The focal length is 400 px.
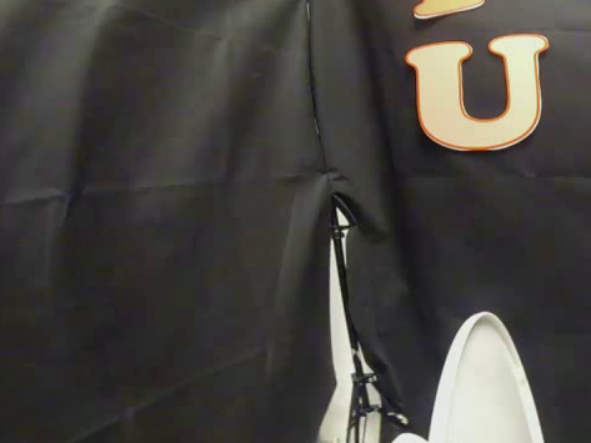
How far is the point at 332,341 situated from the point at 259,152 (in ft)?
2.260

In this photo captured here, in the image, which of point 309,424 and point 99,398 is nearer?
point 99,398

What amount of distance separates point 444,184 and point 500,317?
43.5cm

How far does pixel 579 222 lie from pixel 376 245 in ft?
1.869

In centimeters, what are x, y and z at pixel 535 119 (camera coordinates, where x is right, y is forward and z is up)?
(52.6, 79.2, 29.9)

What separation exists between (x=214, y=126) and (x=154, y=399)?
2.046ft

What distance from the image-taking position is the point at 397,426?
1259mm

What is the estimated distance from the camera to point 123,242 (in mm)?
666

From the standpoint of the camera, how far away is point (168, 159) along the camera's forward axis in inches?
29.19

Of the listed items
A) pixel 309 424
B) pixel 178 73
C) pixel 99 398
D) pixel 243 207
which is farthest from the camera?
pixel 309 424

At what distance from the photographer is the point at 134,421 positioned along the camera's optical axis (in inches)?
24.72

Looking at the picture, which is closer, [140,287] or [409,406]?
[140,287]

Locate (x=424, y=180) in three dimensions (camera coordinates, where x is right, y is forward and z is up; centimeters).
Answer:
(32.8, 101.4, 12.9)

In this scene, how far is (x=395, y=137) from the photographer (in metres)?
1.058

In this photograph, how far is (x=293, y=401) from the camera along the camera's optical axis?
982 mm

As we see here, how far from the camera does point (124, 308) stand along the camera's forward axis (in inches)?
25.94

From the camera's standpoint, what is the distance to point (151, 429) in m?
0.651
